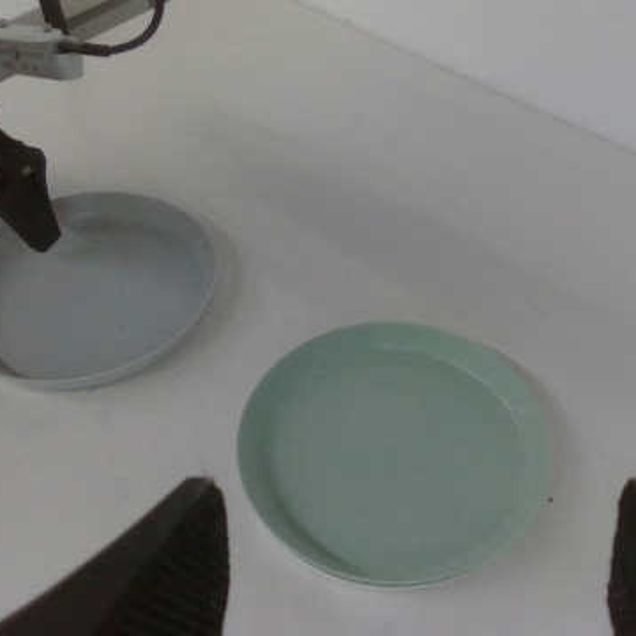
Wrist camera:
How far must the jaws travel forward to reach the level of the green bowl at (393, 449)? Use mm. 331 mm
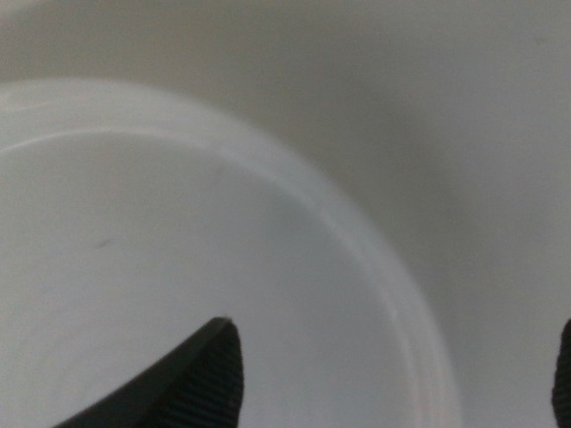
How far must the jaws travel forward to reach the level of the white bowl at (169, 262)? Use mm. 38 mm
